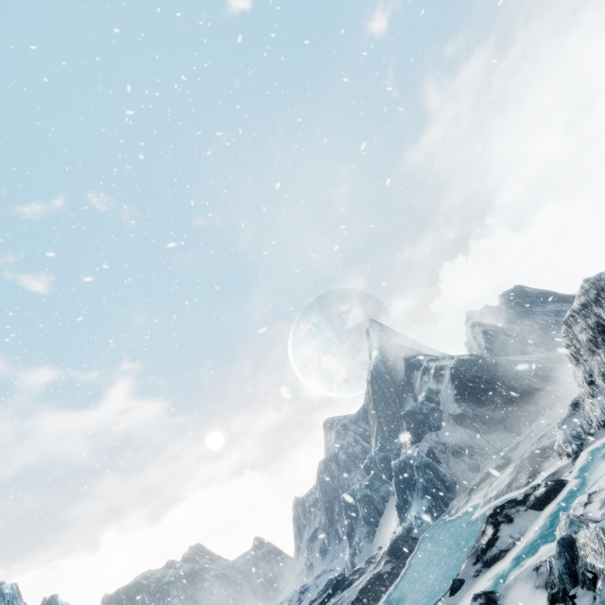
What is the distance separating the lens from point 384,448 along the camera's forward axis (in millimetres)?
51906

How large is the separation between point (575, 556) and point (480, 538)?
800cm

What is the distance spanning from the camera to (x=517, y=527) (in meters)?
11.7

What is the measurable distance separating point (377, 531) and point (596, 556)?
4085 cm

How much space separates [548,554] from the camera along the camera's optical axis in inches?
352

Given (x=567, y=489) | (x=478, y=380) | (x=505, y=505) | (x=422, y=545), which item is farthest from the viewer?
(x=478, y=380)

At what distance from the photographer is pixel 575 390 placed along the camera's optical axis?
101 feet

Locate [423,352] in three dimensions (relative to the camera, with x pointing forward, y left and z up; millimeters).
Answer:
(64062, -25725, -10510)

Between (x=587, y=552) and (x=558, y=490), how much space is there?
28.1 ft

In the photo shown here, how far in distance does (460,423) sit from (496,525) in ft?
87.6

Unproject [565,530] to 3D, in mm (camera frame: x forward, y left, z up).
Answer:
(6664, -5800, -5029)

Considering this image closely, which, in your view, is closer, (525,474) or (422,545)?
(525,474)

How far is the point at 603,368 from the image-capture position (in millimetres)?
15250

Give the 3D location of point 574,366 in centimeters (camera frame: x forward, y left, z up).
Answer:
(1722, -1547, -363)

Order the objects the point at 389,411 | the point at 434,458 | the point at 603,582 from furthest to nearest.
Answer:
the point at 389,411 → the point at 434,458 → the point at 603,582

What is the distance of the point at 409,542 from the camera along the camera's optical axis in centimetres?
2533

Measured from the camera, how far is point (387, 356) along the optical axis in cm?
6519

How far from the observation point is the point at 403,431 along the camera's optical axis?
5181cm

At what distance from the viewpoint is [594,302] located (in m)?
16.1

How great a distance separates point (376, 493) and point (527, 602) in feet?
137

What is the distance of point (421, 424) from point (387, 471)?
12344mm

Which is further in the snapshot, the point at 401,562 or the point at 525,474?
the point at 401,562

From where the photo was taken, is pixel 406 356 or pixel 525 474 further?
pixel 406 356
